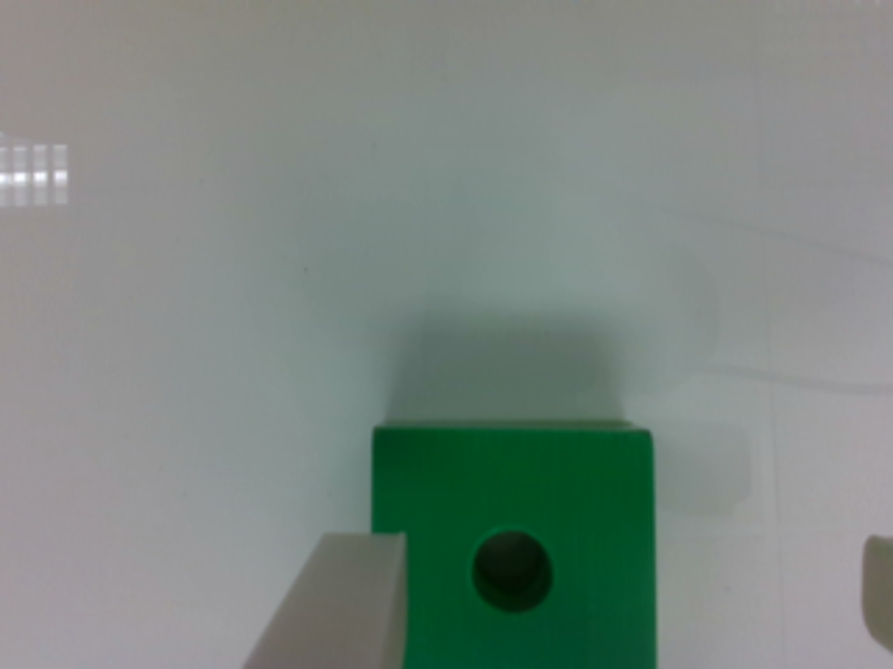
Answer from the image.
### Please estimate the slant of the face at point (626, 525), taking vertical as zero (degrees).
87 deg

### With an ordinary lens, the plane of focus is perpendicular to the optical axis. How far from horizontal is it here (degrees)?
1 deg

